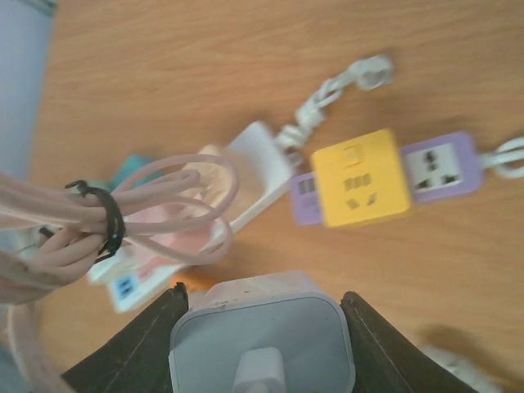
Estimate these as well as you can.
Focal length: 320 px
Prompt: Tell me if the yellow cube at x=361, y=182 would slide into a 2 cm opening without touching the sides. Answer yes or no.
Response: no

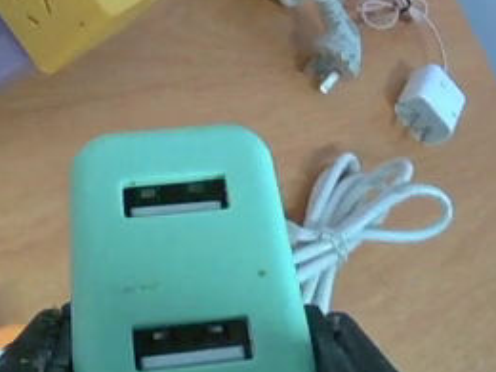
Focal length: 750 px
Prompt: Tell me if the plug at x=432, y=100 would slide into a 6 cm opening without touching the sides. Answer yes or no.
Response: yes

